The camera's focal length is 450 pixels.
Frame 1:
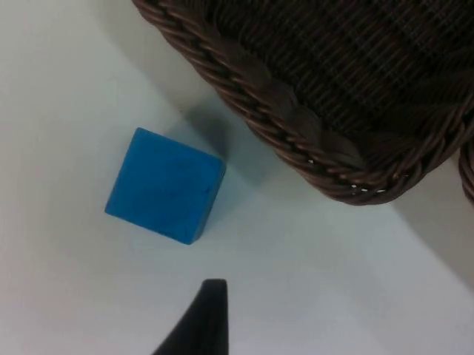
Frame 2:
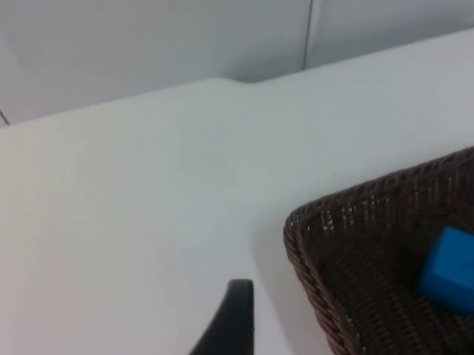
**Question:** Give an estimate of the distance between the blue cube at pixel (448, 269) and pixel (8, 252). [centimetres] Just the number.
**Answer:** 42

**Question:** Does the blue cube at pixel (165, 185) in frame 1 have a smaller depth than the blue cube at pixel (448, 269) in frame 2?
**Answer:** yes

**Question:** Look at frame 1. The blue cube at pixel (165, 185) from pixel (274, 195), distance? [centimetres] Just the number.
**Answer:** 8

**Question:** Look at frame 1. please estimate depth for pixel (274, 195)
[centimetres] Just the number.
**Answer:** 28

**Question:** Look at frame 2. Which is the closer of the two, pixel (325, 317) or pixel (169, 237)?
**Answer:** pixel (325, 317)

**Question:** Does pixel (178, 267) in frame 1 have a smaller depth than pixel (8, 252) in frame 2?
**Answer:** yes

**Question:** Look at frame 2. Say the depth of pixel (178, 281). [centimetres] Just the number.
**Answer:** 45

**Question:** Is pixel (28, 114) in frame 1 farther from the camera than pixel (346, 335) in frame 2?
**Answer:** no

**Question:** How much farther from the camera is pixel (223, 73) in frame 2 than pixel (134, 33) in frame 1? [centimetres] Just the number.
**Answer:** 32

